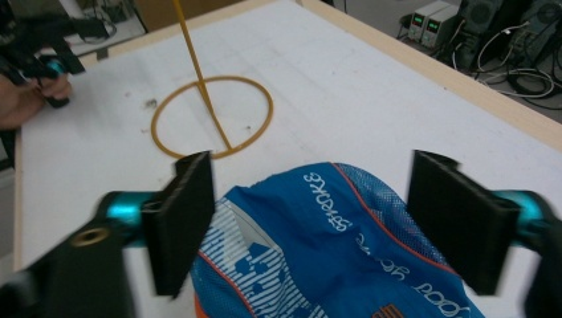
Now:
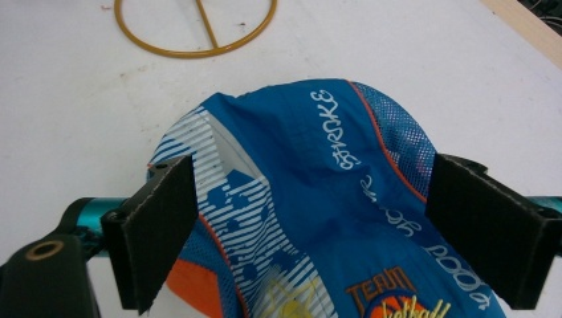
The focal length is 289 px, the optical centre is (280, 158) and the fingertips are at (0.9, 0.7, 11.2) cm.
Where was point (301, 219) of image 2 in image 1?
[313, 279]
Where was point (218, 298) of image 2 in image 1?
out of view
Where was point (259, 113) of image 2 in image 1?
[267, 196]
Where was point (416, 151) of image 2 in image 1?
[392, 208]
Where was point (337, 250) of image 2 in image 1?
[342, 297]
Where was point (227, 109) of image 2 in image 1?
[243, 197]
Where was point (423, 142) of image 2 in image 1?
[395, 198]
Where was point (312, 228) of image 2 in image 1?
[323, 285]
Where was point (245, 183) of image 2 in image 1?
[263, 252]
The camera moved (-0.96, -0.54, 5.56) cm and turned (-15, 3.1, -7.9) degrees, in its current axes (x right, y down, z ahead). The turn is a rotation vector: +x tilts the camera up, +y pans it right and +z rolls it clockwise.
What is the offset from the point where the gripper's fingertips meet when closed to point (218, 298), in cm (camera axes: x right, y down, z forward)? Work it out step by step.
Same point in image 1: out of view, so can't triangulate
Depth ≈ 16.7 cm
Right of the camera ≈ -3.7 cm
Down from the camera ≈ 8.2 cm
From the fingertips = (right, down, depth) − fingertips = (-3.7, 8.2, 16.7) − (0.9, 0.7, 11.2) = (-4.6, 7.5, 5.5) cm
Between the fingers? no
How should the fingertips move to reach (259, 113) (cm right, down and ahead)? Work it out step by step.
Same point in image 1: (267, 196)
Lens distortion: small
Corrected for the turn = (267, 196) rotated by (15, -3.1, 7.9) degrees = (251, 117)
Shift in x = 251 − 259 = -8 px, too small to triangulate
Depth ≈ 17.1 cm
Right of the camera = (x − centre x) × depth ÷ focal length = (259 − 280) × 17.1 ÷ 289 = -1.2 cm
Down from the camera = (y − centre y) × depth ÷ focal length = (113 − 158) × 17.1 ÷ 289 = -2.7 cm
From the fingertips = (right, down, depth) − fingertips = (-1.2, -2.7, 17.1) − (0.9, 0.7, 11.2) = (-2.1, -3.4, 5.9) cm
Between the fingers? no
